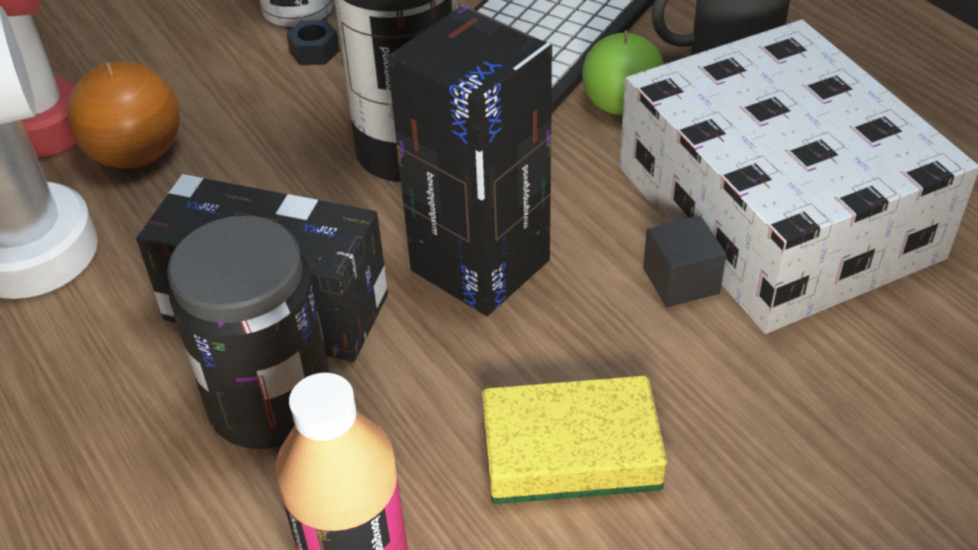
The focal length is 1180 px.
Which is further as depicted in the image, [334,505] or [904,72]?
[904,72]

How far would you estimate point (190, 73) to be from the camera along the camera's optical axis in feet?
3.351

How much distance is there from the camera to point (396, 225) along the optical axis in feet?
2.888

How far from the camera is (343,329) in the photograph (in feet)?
2.511

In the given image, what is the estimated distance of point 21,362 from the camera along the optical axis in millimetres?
797

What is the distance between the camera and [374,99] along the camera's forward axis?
0.861 meters

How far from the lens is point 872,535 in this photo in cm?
68.6

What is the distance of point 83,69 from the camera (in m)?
1.031

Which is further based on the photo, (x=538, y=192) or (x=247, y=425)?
(x=538, y=192)

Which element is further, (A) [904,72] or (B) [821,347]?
(A) [904,72]

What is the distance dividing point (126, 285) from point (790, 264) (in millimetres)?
462

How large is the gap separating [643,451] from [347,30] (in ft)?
1.191

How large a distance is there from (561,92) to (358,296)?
0.964 feet

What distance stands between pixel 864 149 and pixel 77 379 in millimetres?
549

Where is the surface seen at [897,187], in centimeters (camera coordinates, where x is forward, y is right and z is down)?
(76.4, 26.5, -5.7)

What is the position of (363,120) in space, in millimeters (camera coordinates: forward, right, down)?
(884, -94, -116)

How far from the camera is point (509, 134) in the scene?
28.50 inches

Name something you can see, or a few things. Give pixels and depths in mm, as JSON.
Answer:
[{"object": "cube", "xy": [684, 260], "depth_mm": 789}, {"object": "sponge", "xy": [572, 440], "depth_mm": 703}]
